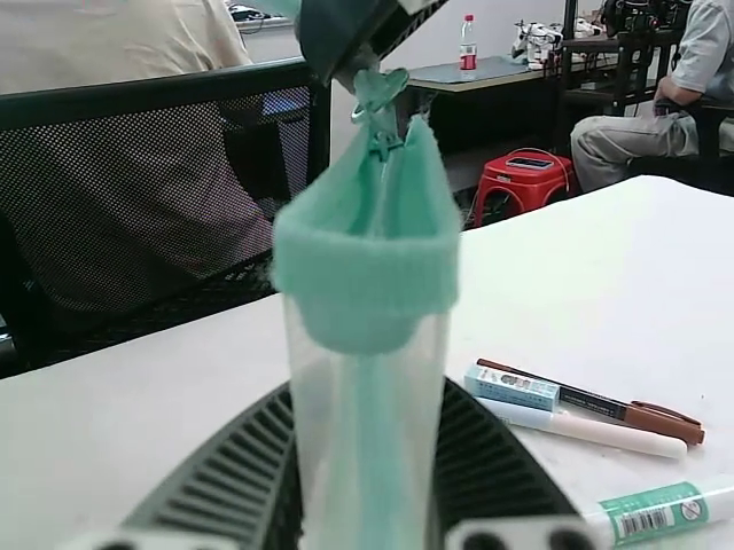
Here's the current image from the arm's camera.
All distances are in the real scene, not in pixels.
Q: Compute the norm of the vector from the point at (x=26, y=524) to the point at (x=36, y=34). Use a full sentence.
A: Going straight from the point at (x=26, y=524) to the point at (x=36, y=34) covers 0.642 meters.
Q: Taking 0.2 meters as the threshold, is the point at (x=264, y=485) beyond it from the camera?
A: No
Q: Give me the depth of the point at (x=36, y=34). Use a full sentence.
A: The distance between the lens and the point at (x=36, y=34) is 0.678 meters.
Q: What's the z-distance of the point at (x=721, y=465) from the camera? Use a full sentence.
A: The z-distance from the camera to the point at (x=721, y=465) is 0.273 meters.
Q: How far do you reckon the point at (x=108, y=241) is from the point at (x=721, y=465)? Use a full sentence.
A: Going straight from the point at (x=108, y=241) to the point at (x=721, y=465) covers 0.690 meters.
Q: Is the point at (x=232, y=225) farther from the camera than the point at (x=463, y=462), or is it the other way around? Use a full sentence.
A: Between the point at (x=232, y=225) and the point at (x=463, y=462), the more distant from the lens is the point at (x=232, y=225).
